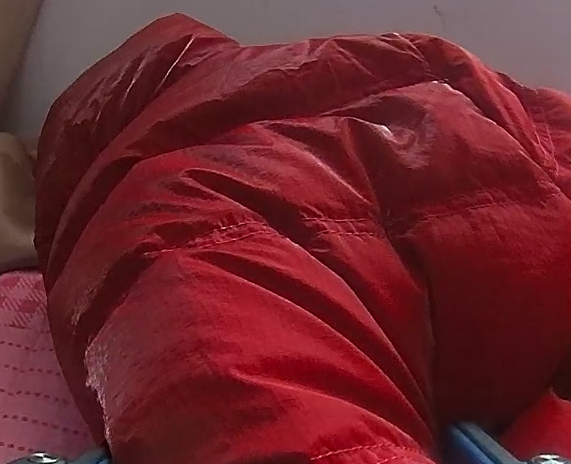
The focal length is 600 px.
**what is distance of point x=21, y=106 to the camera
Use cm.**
Roughly 53.0 centimetres.

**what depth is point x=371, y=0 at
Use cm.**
It's roughly 45.7 centimetres from the lens.

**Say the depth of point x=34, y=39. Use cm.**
51.3 centimetres.

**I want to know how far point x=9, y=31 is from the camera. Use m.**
I'd say 0.490 metres.

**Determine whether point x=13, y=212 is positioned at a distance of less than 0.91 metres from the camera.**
Yes

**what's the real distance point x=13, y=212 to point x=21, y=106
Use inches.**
approx 6.3 inches

